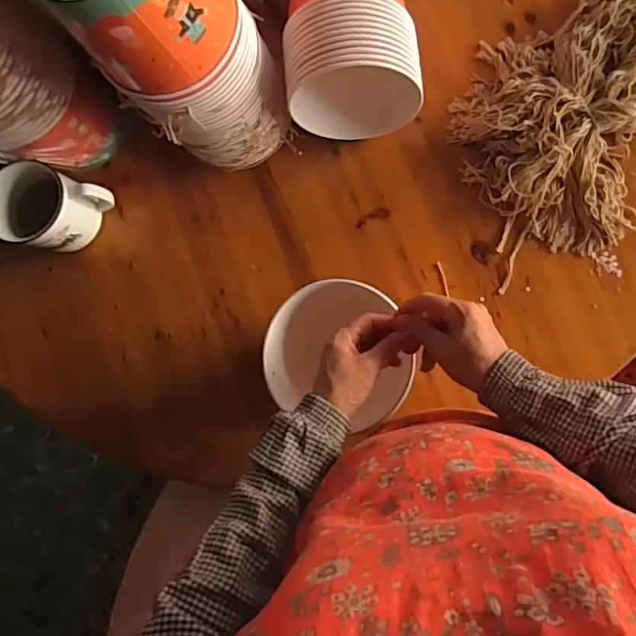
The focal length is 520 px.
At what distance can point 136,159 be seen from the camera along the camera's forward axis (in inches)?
30.57

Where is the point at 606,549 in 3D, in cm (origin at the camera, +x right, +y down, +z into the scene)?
(13.6, 10.8, 23.9)

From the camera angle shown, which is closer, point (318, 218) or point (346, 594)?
point (346, 594)

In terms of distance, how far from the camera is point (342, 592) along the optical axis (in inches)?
10.52

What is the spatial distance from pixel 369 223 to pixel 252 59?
0.25 meters

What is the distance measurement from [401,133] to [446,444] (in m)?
0.47

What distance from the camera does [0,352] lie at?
838mm

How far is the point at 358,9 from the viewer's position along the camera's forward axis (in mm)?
555

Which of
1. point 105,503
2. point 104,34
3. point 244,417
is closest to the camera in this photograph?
point 104,34

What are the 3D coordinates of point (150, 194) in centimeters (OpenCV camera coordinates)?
(-23.3, -18.0, 77.1)

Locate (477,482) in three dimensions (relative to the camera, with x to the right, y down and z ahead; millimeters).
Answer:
(107, 107, 346)

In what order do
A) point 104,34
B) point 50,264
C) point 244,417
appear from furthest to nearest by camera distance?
point 50,264 > point 244,417 > point 104,34

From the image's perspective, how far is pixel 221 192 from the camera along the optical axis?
2.473ft

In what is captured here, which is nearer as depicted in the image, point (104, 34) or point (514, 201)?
point (104, 34)

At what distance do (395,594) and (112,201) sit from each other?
652mm

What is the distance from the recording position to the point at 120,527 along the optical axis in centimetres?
157.7

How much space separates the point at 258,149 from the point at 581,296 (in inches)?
18.47

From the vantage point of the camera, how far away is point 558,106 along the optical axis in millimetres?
607

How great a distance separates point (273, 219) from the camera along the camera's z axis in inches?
28.91

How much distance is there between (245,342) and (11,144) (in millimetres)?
369

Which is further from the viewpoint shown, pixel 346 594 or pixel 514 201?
pixel 514 201

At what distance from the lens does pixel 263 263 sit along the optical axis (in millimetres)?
733

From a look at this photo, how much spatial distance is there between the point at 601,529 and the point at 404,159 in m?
0.56
